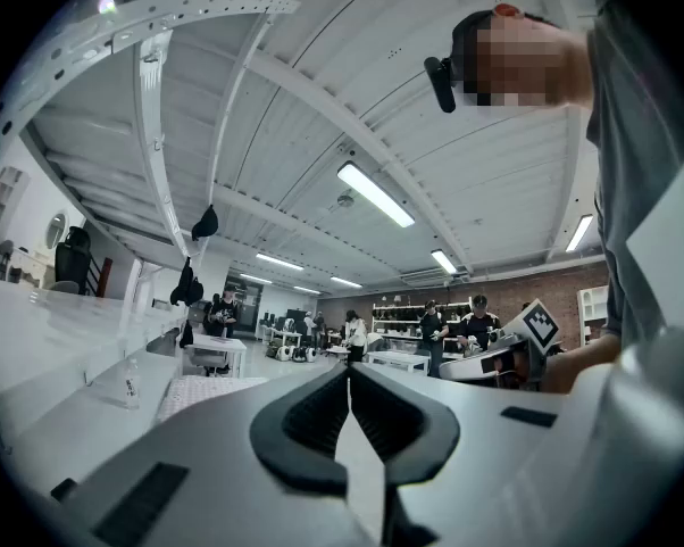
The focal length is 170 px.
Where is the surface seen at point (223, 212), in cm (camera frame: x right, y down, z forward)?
(-221.1, -114.3, 273.1)

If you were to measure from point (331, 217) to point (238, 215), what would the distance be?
177.0cm

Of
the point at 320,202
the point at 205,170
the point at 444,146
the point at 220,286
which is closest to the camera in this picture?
the point at 205,170

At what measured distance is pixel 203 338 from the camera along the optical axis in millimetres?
1701

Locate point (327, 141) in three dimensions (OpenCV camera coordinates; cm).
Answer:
(-14.6, -132.9, 147.5)

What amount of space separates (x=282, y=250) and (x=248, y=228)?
3.465 feet

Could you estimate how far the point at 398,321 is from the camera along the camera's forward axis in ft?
14.35

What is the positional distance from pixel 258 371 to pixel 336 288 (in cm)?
303.0

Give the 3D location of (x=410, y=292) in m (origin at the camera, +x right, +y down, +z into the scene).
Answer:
(1.927, 0.544, 4.594)

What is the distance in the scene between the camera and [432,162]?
1495 mm

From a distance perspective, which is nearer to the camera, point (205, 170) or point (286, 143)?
point (205, 170)

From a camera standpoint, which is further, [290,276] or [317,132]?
[290,276]

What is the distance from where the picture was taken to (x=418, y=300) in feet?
14.35

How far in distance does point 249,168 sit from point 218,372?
2994 millimetres

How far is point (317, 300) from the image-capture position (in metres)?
5.50

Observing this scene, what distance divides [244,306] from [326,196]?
14.271ft

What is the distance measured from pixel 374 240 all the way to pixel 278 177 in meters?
2.00

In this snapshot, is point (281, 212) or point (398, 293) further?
point (398, 293)

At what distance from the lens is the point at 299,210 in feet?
8.62

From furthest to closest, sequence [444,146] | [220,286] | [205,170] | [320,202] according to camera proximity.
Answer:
[220,286] > [320,202] > [444,146] > [205,170]

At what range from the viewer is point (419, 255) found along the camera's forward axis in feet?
11.41

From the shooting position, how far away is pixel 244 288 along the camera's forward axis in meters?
4.89

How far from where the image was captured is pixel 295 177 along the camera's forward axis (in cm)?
198.6
